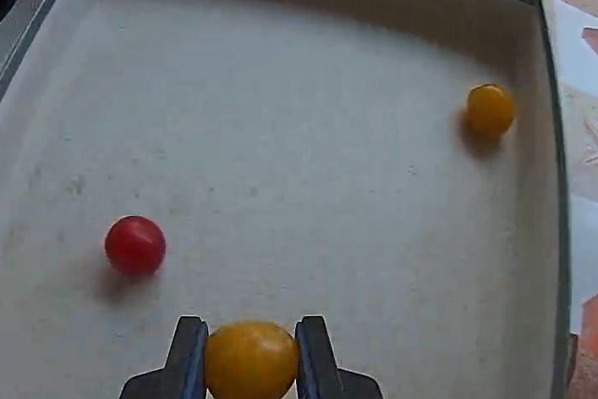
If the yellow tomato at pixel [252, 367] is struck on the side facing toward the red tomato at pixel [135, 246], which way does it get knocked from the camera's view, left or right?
right
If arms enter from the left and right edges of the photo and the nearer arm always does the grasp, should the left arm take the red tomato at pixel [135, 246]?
yes
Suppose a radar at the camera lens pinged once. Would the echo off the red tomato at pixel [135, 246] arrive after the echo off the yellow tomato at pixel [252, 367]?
yes
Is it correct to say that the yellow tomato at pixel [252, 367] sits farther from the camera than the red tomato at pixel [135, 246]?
no
